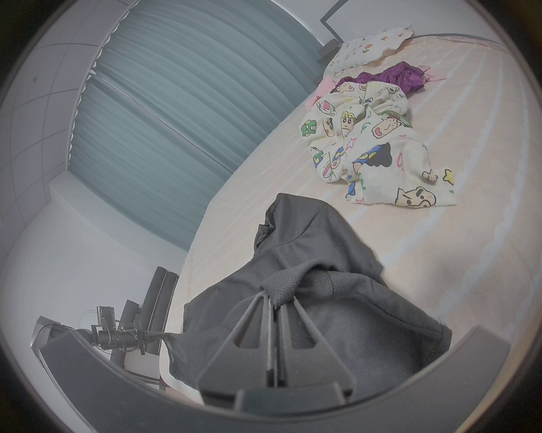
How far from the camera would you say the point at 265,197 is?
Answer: 447 millimeters
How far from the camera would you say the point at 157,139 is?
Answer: 1293 millimeters
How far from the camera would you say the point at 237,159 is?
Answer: 1581 millimeters
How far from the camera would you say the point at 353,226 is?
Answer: 187 millimeters
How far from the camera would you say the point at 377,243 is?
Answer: 150 millimeters
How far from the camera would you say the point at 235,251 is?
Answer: 407 millimeters
